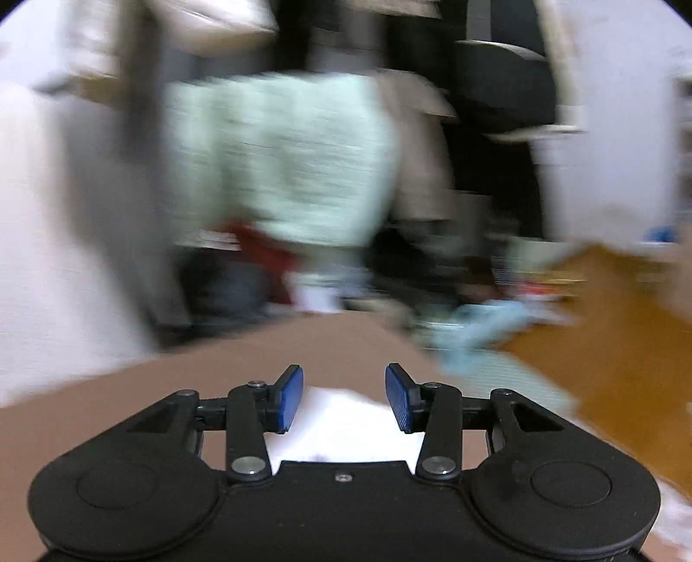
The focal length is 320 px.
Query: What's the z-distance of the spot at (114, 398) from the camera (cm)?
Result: 26.2 centimetres
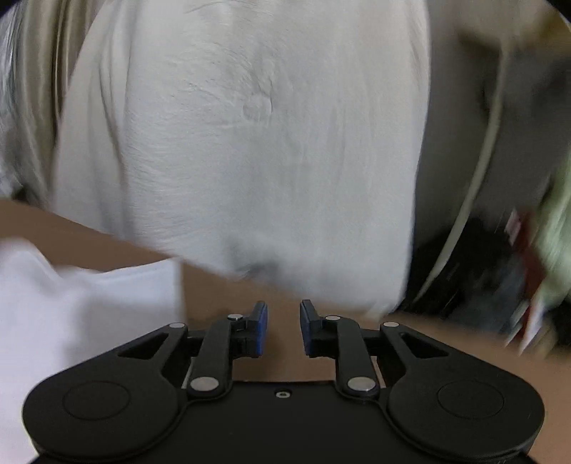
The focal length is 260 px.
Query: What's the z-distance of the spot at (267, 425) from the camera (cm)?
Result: 4.5 centimetres
